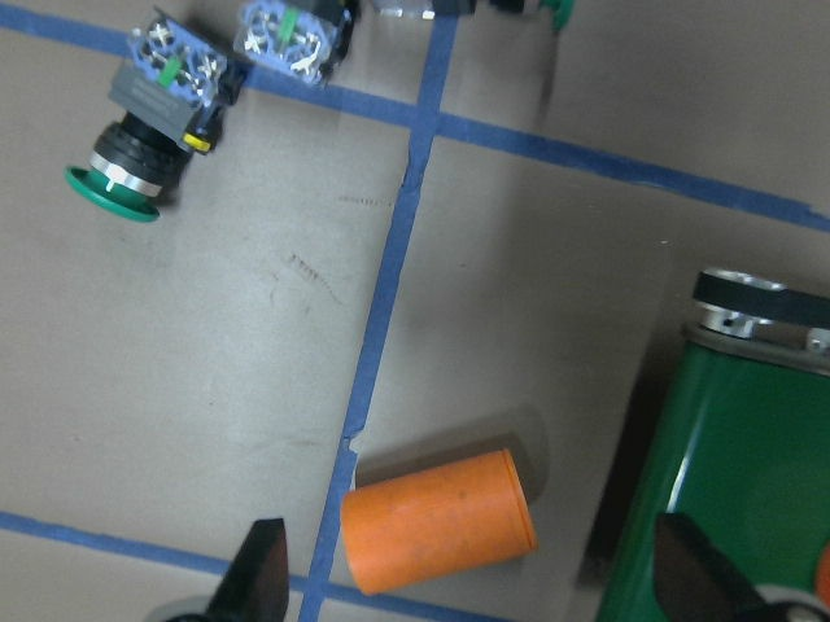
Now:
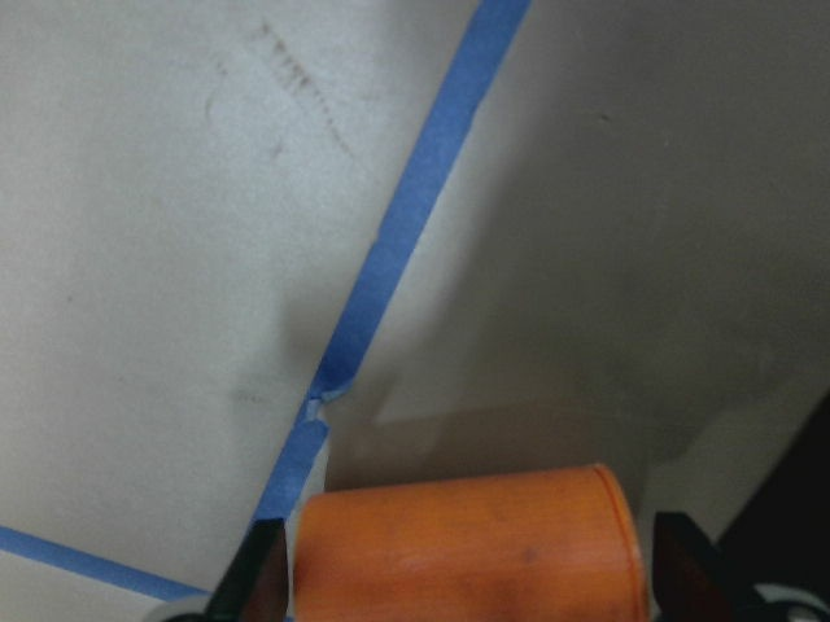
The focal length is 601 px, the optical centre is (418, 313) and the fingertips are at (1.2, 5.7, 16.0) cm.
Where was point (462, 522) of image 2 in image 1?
[427, 485]
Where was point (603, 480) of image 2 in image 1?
[503, 453]
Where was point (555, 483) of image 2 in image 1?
[477, 459]
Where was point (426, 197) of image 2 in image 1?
[384, 319]
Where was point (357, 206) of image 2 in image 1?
[351, 330]
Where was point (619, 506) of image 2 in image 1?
[509, 465]
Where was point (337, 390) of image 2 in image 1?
[358, 430]
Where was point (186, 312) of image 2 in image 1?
[271, 401]
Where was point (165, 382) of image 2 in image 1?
[264, 442]
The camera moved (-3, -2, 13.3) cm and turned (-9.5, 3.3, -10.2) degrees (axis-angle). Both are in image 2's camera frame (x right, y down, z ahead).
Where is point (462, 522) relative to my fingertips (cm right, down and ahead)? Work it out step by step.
Match in image 1: (427, 485)
Lens distortion: small
Corrected for the turn = (427, 485) rotated by (9.5, -3.3, 10.2) degrees = (372, 378)
Shift in y = 378 - 522 = -144 px
Pixels from centre = 378 - 313 = 65 px
Depth = (focal length · move down - pixels from centre · move ahead) / shift = (601 · (-2) - 65 · 13.3) / (-144) = (-1202 - 864.5) / (-144) = -2066.5 / (-144) = 14.4 cm
Right of the camera = (x - centre x) · depth / focal length = (462 - 418) · 14.4 / 601 = 1.1 cm
Down from the camera = (y - centre y) · depth / focal length = (522 - 313) · 14.4 / 601 = 5.0 cm
Offset = (right, down, depth) - fingertips = (1.1, 5.0, 14.4) - (1.2, 5.7, 16.0) = (-0.1, -0.7, -1.6) cm
Would closing now pinch that exact spot? yes
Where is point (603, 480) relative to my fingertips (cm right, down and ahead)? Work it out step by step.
Match in image 1: (503, 453)
Lens distortion: small
Corrected for the turn = (503, 453) rotated by (9.5, -3.3, 10.2) degrees = (450, 360)
Shift in x = 450 - 603 = -153 px
Pixels from centre = 450 - 418 = 32 px
Depth = (focal length · move right - pixels from centre · move ahead) / shift = (601 · (-3) - 32 · 13.3) / (-153) = (-1803 - 425.6) / (-153) = -2228.6 / (-153) = 14.6 cm
Right of the camera = (x - centre x) · depth / focal length = (603 - 418) · 14.6 / 601 = 4.5 cm
Down from the camera = (y - centre y) · depth / focal length = (480 - 313) · 14.6 / 601 = 4.1 cm
Offset = (right, down, depth) - fingertips = (4.5, 4.1, 14.6) - (1.2, 5.7, 16.0) = (3.3, -1.6, -1.4) cm
Would closing now pinch that exact spot? maybe
